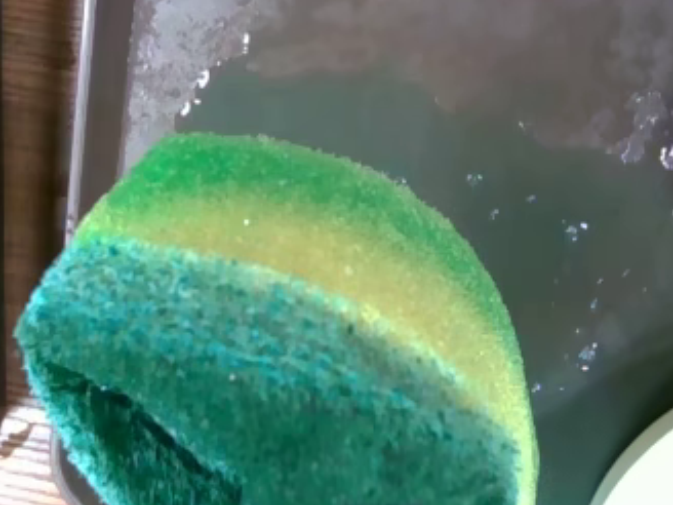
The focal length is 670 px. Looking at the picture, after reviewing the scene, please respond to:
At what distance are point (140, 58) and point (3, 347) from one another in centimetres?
13.0

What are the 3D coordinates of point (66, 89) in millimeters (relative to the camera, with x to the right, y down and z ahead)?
(-96, -58, 230)

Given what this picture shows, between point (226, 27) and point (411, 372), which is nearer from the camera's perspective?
point (411, 372)

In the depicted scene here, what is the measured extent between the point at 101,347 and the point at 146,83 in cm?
17.7

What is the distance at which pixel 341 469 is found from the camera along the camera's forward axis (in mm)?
71

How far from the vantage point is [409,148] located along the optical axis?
24.3cm

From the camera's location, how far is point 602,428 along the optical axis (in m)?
0.293

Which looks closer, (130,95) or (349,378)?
(349,378)

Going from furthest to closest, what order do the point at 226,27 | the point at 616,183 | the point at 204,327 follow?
the point at 616,183 → the point at 226,27 → the point at 204,327

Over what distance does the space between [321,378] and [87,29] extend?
0.180m

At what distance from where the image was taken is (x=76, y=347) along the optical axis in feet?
0.243

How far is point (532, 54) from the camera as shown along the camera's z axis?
0.233m

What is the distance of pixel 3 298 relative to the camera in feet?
0.834

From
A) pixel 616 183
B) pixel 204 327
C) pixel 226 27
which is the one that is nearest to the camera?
pixel 204 327

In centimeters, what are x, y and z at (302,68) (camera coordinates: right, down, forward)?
(-1.2, -6.4, 23.1)

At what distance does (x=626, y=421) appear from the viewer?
29.3 centimetres

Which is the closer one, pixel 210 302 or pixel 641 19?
pixel 210 302

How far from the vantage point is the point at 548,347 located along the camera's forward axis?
10.90 inches

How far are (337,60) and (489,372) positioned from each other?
0.173m

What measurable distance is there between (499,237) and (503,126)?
4.2 cm

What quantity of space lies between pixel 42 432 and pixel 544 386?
216 mm

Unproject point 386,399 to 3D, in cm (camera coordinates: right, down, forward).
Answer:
(0.5, 1.5, 7.0)

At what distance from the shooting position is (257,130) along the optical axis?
0.238 meters
